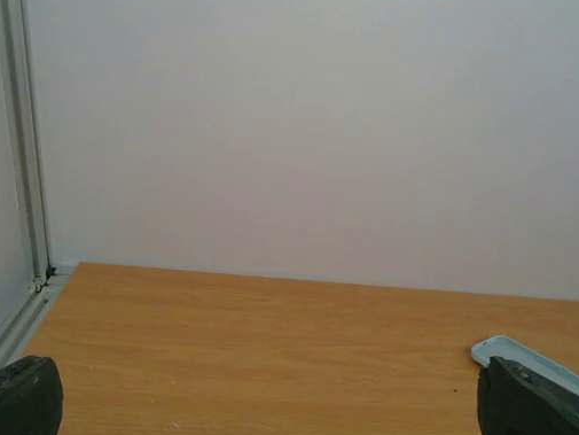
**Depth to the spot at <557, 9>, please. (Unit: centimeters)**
60.5 cm, roughly.

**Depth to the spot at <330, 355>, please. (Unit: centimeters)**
60.6 cm, roughly.

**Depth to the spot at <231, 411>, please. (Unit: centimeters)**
49.8 cm, roughly.

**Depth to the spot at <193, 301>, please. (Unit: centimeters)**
66.9 cm, roughly.

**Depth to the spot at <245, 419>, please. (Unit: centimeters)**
49.0 cm, roughly.

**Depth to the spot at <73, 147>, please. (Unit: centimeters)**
63.7 cm, roughly.

